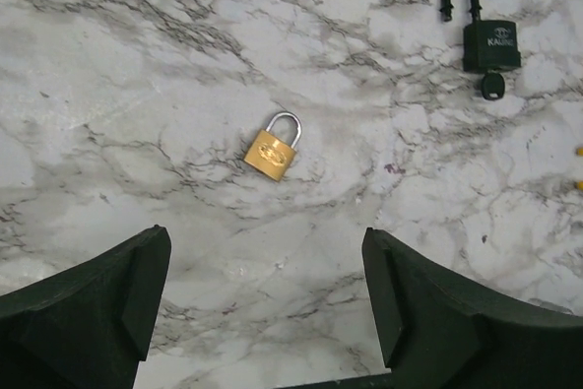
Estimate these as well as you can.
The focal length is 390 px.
Should someone behind the camera, looking the same way, grab the black padlock at pixel (490, 41) with their right or left hand if they want to reach across their body?
left

If a push sent the brass padlock at pixel (270, 155) sliding away from the black padlock at pixel (490, 41), which direction would it head from the camera's viewpoint, left or right?
left

If a scanner read this picture from top to bottom, which of the brass padlock at pixel (270, 155) or the black padlock at pixel (490, 41) would get scanned last?
the brass padlock

